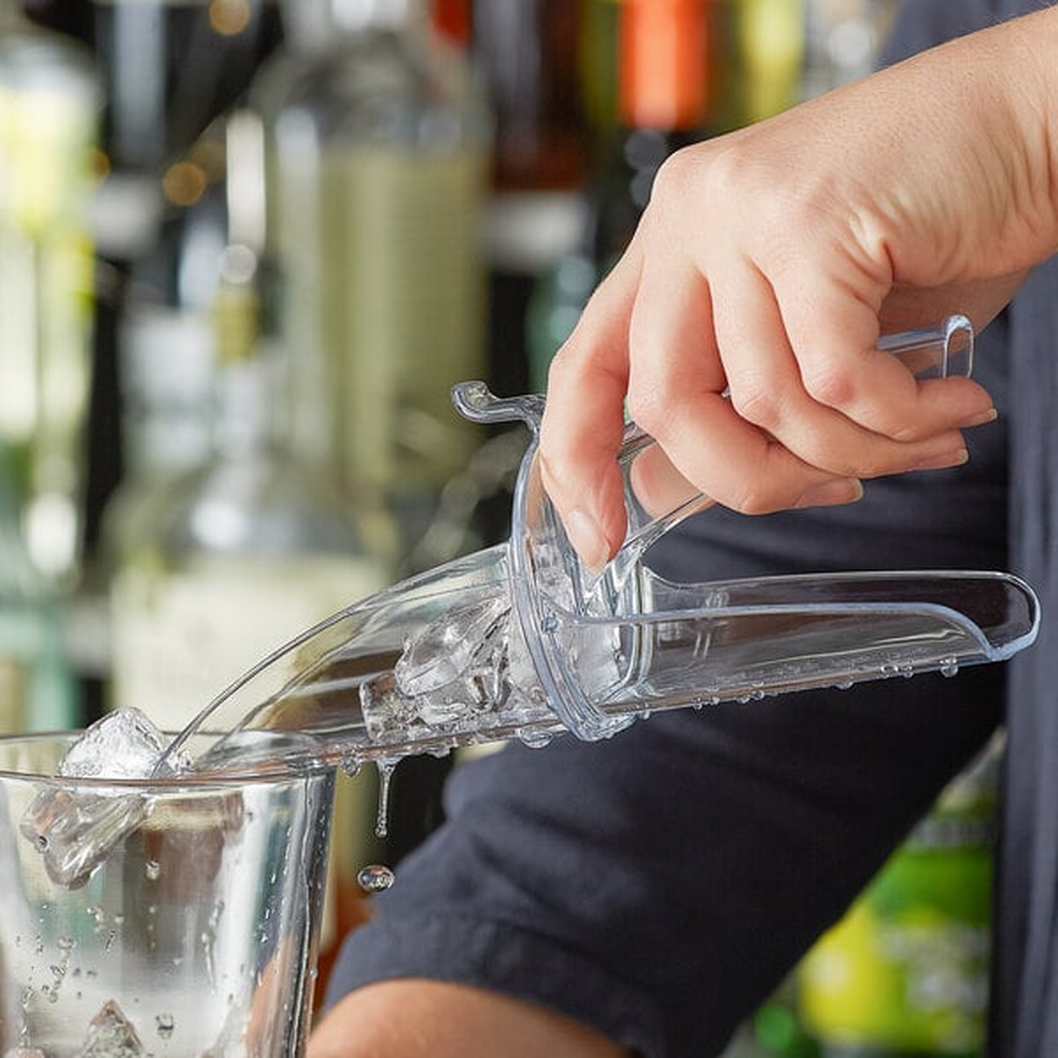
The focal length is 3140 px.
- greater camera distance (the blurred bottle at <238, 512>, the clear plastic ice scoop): The blurred bottle
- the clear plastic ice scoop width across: 80 millimetres
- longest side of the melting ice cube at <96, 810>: 43 millimetres
